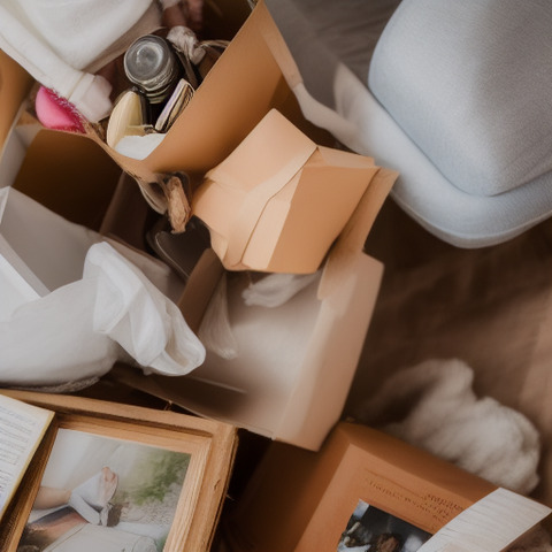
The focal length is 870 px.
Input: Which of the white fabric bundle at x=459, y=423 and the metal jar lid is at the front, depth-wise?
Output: the metal jar lid
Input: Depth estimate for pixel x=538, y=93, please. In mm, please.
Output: 973 mm
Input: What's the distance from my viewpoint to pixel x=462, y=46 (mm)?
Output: 957 mm
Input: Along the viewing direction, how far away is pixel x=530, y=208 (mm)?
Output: 1019 mm
